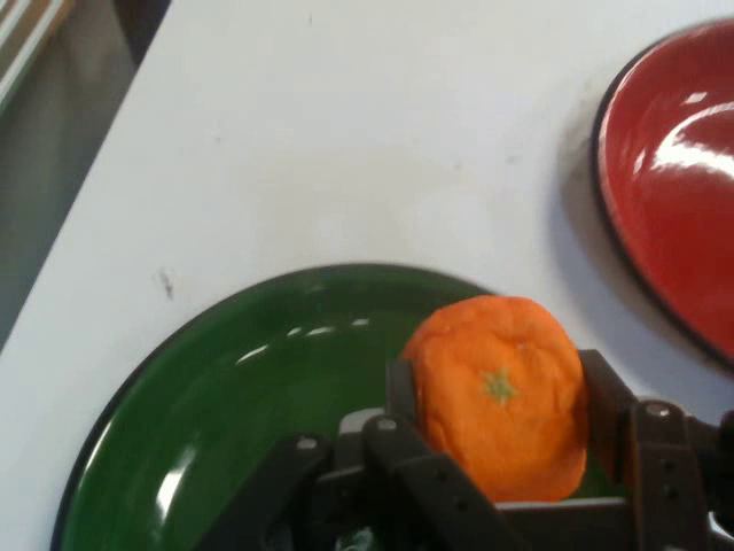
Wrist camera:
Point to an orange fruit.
(497, 392)
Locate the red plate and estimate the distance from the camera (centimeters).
(671, 160), 38 cm
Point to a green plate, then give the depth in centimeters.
(219, 425), 29 cm
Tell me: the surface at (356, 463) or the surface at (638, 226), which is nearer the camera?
That's the surface at (356, 463).
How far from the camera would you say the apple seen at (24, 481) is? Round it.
I don't see any apple in this image.
